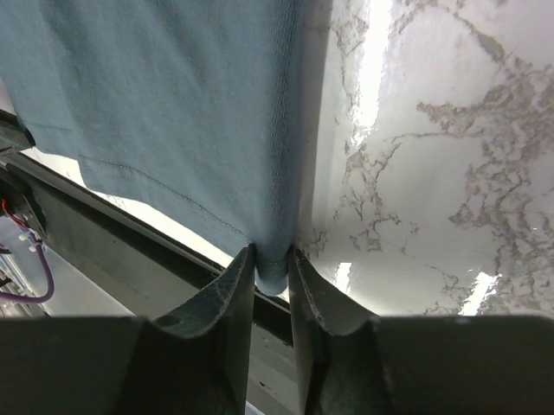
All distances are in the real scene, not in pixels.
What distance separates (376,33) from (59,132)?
0.212 metres

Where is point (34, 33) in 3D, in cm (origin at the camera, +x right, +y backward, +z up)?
(-12.8, -17.8, 9.3)

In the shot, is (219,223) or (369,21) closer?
(369,21)

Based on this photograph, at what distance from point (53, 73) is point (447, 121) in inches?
7.94

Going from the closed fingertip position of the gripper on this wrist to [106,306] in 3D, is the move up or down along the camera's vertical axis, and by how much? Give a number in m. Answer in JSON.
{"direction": "down", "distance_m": 0.099}

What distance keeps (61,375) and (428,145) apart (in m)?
0.093

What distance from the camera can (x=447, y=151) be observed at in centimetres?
9.1

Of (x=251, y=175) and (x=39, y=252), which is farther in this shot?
(x=39, y=252)

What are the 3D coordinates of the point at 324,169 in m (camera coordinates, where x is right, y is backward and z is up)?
(0.017, -0.118, 0.014)

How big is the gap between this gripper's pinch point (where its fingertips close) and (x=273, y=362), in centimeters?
10.4

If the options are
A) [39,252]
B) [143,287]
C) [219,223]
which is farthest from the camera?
[39,252]

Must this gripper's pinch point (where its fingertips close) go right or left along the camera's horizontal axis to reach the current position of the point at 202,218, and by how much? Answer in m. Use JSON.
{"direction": "left", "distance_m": 0.034}

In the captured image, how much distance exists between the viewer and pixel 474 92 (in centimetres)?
8.0

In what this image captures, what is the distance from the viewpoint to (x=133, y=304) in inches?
13.26

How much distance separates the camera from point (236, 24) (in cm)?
10.0

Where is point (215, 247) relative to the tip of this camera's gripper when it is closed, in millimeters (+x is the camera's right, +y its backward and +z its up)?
(-32, -39, -1)

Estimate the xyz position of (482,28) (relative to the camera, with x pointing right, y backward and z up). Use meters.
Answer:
(0.045, -0.073, 0.039)

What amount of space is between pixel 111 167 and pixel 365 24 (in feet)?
0.497

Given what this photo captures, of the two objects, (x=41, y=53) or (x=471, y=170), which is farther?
(x=41, y=53)

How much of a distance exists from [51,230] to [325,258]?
0.366 meters

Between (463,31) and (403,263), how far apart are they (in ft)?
0.241

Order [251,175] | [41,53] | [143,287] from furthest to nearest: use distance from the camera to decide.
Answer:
[143,287] → [41,53] → [251,175]

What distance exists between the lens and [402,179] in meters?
0.102

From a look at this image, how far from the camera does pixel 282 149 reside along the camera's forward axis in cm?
11.5

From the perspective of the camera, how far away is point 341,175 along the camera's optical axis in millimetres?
115

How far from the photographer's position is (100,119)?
0.559 ft

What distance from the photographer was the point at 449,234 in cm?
10.3
